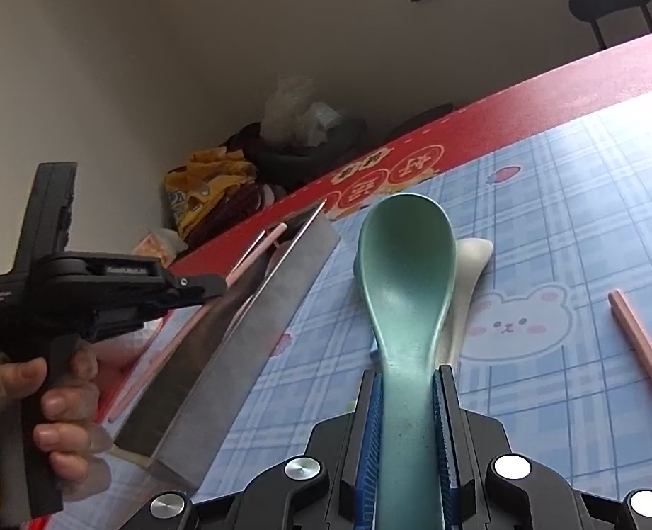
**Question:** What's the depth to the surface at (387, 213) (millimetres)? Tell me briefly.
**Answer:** Approximately 166 mm.

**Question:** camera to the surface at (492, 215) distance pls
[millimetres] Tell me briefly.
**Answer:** Close to 290 mm.

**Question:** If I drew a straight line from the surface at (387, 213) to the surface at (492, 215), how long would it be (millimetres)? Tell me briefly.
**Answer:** 155 mm

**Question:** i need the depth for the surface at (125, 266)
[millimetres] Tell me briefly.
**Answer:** About 242 mm from the camera.

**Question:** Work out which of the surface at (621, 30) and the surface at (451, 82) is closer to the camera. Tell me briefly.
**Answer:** The surface at (621, 30), I think.

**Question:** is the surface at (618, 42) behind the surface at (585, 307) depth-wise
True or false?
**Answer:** true

